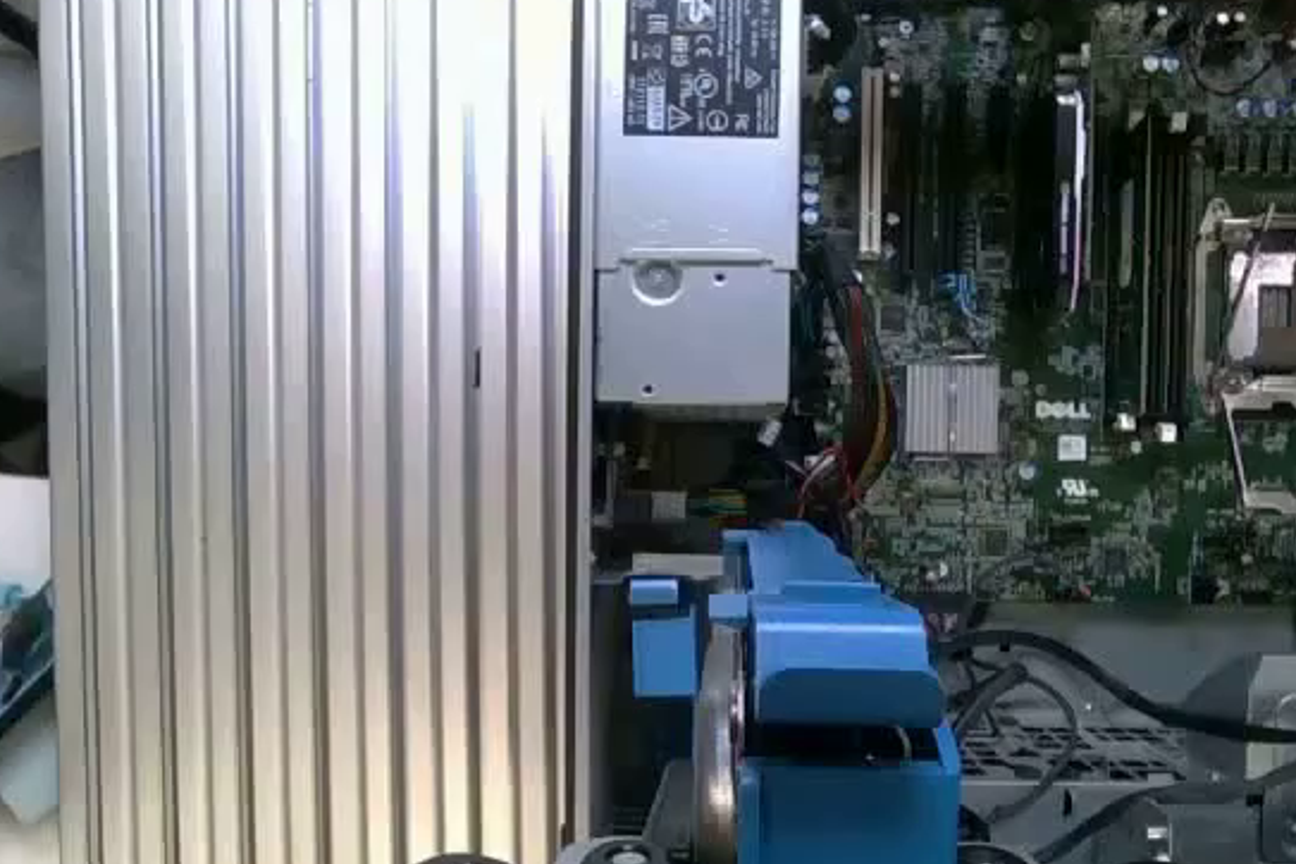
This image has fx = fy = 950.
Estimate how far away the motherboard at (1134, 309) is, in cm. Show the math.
Physical size ≈ 28.3 cm
Opposite edges: (1132, 600), (1138, 3)
Apparent size = √((1138 − 1132)² + (600 − 3)²) = 597 px
Depth = focal length × physical size ÷ apparent size = 950 × 28.3 ÷ 597 = 45.0 cm
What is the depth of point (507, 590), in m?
0.48
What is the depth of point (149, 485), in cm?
47.6
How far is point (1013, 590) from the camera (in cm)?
45.9
